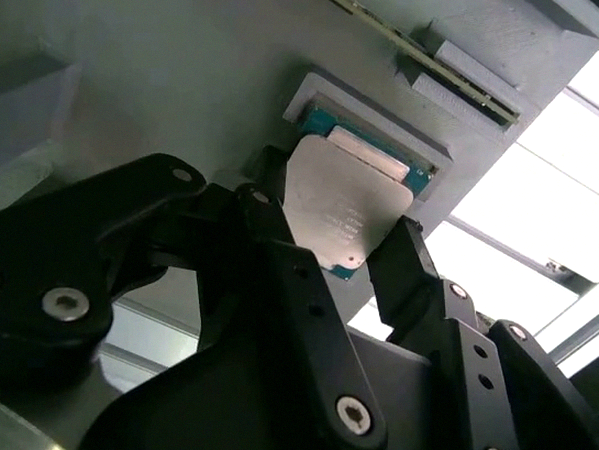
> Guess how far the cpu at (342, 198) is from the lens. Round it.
15 centimeters
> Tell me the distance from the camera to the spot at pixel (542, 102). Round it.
14 centimeters
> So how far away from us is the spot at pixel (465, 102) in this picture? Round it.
12 centimeters
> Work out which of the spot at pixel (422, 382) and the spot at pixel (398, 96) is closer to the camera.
the spot at pixel (422, 382)
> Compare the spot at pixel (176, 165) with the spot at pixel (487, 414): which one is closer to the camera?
the spot at pixel (487, 414)
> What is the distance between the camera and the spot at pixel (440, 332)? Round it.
10 centimeters
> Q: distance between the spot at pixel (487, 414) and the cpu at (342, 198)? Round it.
8 centimeters
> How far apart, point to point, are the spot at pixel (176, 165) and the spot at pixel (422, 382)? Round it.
8 centimeters
